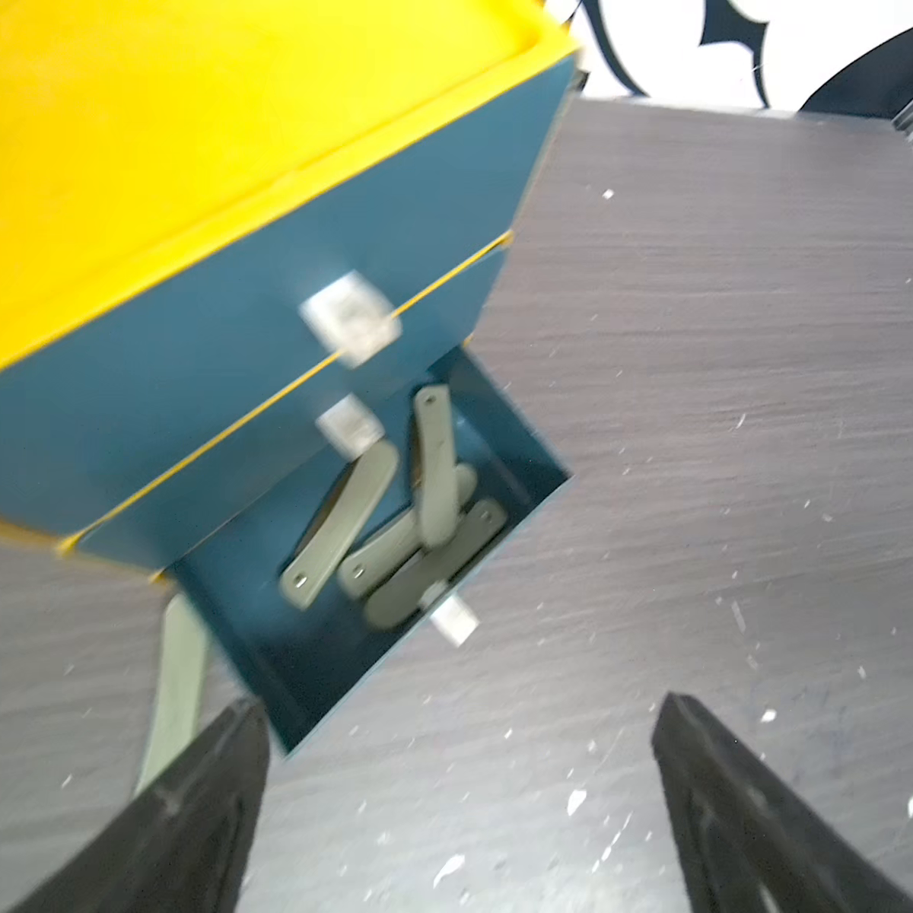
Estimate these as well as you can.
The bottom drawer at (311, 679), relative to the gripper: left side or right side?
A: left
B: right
A: left
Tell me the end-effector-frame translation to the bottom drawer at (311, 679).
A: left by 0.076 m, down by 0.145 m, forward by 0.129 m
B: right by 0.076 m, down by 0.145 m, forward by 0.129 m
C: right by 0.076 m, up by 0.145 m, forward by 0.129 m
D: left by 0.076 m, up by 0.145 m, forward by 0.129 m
A: left by 0.076 m, down by 0.145 m, forward by 0.129 m
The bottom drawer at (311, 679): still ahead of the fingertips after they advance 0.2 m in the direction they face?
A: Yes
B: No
B: No
